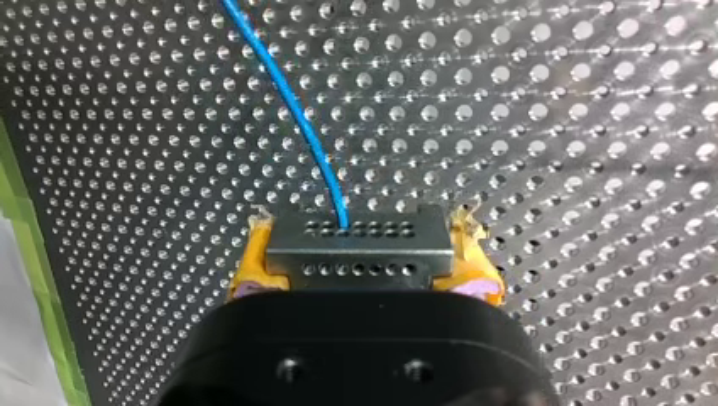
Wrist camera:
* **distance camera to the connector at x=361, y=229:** 0.125m
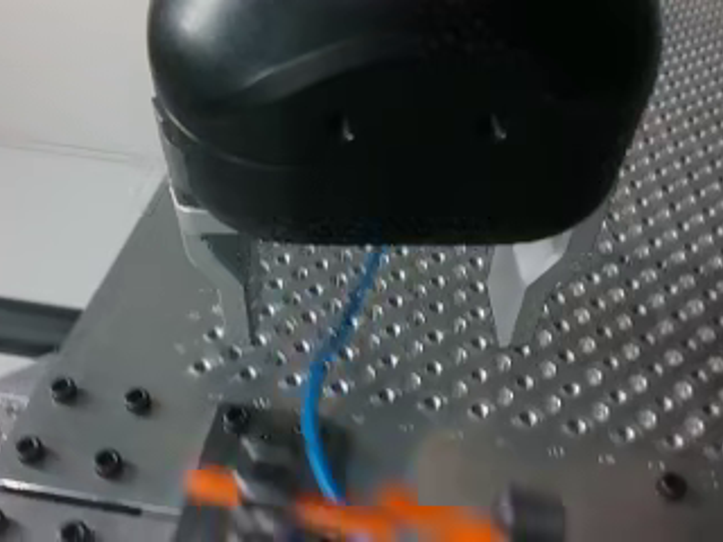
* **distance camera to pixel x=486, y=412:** 0.294m
